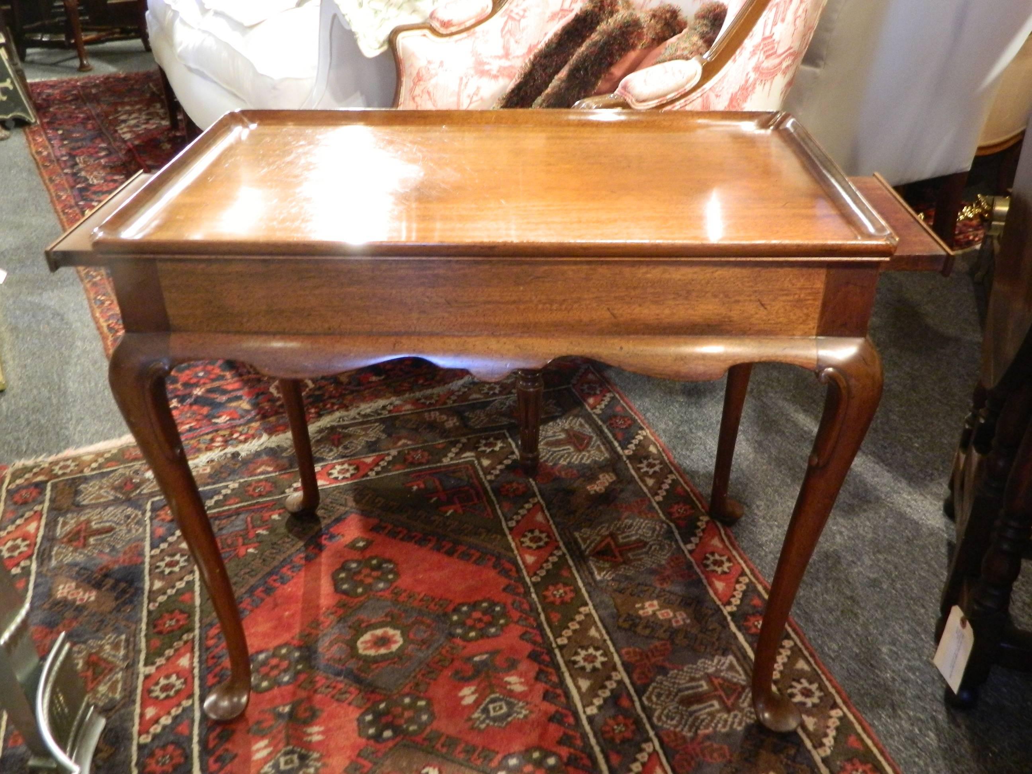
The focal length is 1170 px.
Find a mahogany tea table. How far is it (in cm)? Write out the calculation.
Pixel: (499, 284)
Opposite edges: (54, 265), (939, 265)
Apparent size = 939 - 54 = 885 px
True size ≈ 82.8 cm
Distance = focal length * true size / apparent size = 1170 * 82.8 / 885 = 109.5 cm
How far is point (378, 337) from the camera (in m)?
1.095
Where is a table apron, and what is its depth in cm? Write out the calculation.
Pixel: (493, 294)
Opposite edges: (117, 294), (870, 299)
Apparent size = sqrt((870 - 117)^2 + (299 - 294)^2) = 753 px
True size ≈ 69.2 cm
Distance = focal length * true size / apparent size = 1170 * 69.2 / 753 = 107.5 cm
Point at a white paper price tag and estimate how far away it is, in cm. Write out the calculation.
Pixel: (954, 648)
Opposite edges: (950, 688), (959, 608)
Apparent size = sqrt((959 - 950)^2 + (688 - 608)^2) = 81 px
True size ≈ 9.6 cm
Distance = focal length * true size / apparent size = 1170 * 9.6 / 81 = 138.7 cm
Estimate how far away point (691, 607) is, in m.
1.536
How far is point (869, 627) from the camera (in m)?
1.503
